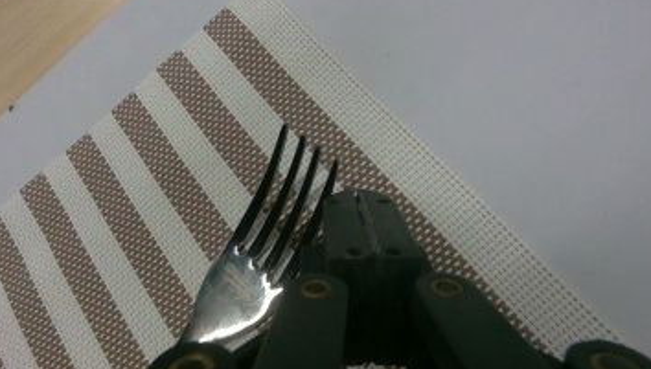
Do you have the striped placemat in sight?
yes
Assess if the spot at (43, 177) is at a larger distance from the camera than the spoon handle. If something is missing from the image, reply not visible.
not visible
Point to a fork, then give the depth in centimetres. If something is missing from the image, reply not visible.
(251, 259), 11.8 cm
